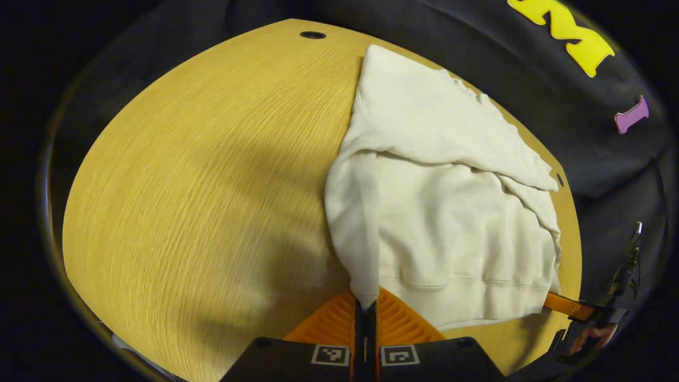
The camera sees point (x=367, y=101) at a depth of 24.2 cm.
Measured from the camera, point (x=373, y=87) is 25.4 cm away.
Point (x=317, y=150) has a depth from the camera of 21.0 cm.
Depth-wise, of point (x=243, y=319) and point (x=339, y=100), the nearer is point (x=243, y=319).
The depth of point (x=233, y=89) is 22.3 cm.
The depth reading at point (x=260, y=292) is 14.3 cm.
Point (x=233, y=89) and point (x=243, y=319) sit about 28.7 cm from each other.
